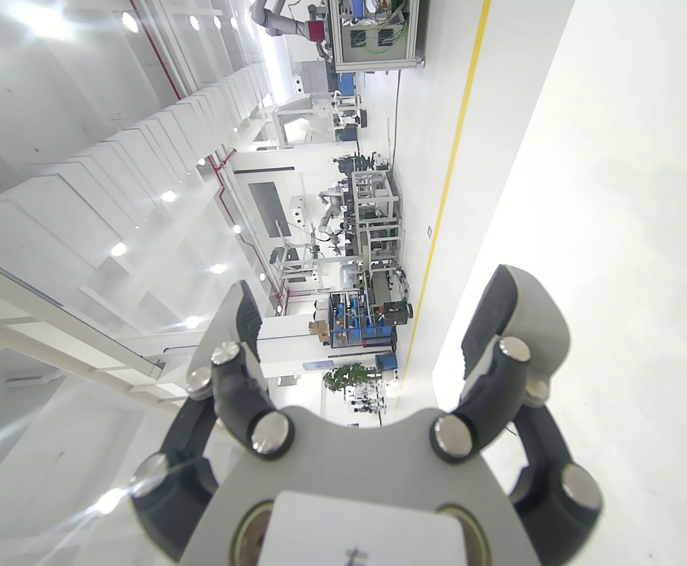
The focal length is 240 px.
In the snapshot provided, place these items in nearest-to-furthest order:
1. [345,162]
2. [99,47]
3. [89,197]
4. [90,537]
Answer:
[89,197], [99,47], [90,537], [345,162]

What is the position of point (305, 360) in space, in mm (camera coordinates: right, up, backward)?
(-1343, -2187, -5402)

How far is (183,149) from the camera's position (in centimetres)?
218.0

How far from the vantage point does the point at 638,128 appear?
7.22 inches

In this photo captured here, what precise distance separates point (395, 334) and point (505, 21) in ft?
16.728

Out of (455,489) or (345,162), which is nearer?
(455,489)

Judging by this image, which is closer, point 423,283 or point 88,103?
point 88,103

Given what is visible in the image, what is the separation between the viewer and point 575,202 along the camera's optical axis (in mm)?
243

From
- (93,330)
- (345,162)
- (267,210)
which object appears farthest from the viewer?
(267,210)

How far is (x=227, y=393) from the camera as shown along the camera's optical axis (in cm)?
6.9

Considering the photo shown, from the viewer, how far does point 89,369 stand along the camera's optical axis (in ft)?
10.126

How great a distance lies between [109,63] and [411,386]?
16.871ft

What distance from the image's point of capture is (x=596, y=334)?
0.232m

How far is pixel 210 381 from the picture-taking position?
77mm

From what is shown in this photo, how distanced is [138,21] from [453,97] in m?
2.545

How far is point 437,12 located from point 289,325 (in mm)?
5839

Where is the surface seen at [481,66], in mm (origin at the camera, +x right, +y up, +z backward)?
(720, 1226, -1473)

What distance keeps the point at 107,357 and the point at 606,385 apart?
445.0cm

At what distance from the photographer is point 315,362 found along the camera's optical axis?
5.507m

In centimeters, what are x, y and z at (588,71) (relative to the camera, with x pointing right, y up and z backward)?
(20.3, 17.6, -21.5)

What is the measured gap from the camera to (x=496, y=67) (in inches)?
52.23

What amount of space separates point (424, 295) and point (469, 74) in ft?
7.729

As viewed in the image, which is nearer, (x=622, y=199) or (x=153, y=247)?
(x=622, y=199)
